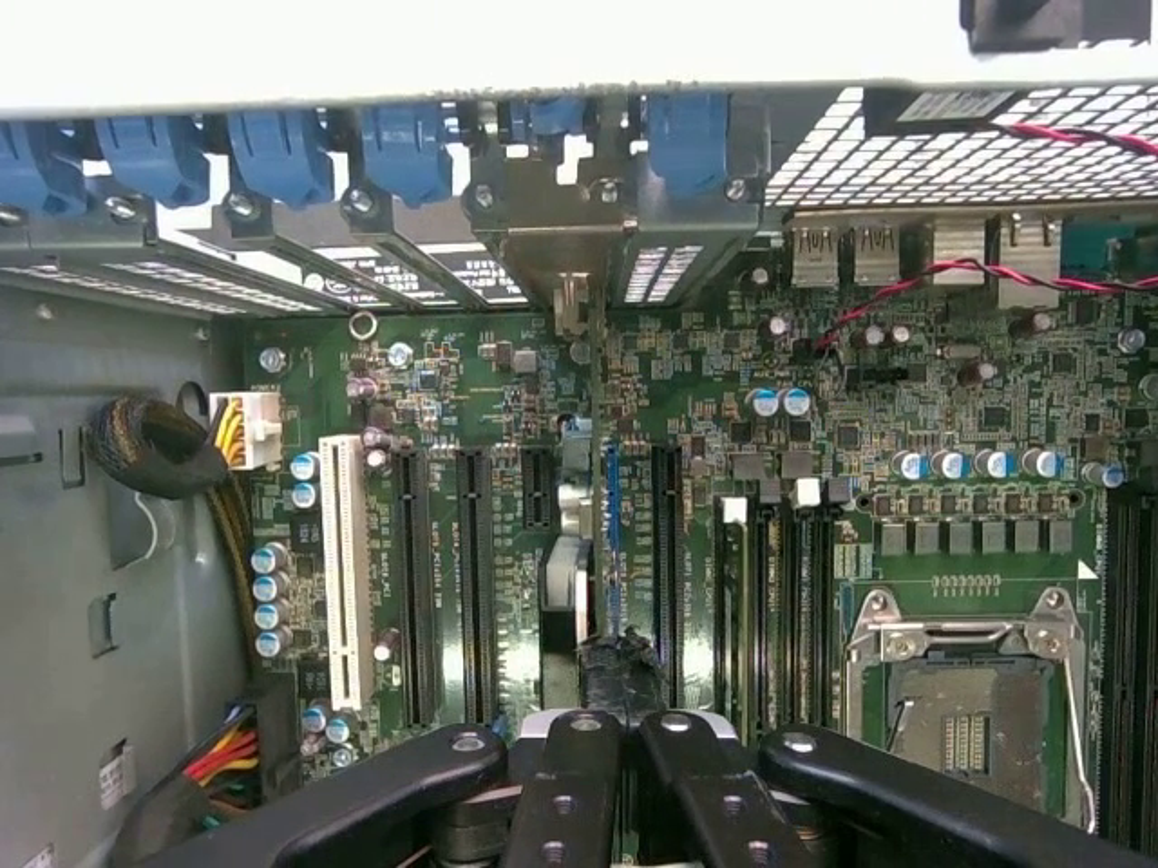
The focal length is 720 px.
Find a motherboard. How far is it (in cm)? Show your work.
Location: (845, 534)
Endpoints: (251, 496), (1105, 549)
Span in pixels = √((1105 - 251)² + (549 - 496)²) = 856 px
Actual span ≈ 27.5 cm
Distance = focal length · actual span / span in pixels = 720 · 27.5 / 856 = 23.1 cm
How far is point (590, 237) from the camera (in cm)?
12.3
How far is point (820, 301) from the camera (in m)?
0.219
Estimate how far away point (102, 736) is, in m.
0.174
